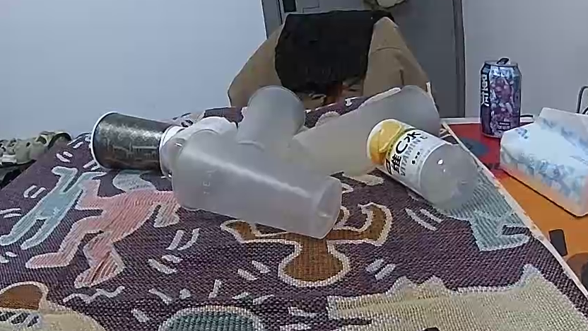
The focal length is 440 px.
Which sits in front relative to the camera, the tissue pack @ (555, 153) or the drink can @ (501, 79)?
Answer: tissue pack
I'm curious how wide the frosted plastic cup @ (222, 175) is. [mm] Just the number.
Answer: 70
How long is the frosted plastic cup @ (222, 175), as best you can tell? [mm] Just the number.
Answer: 167
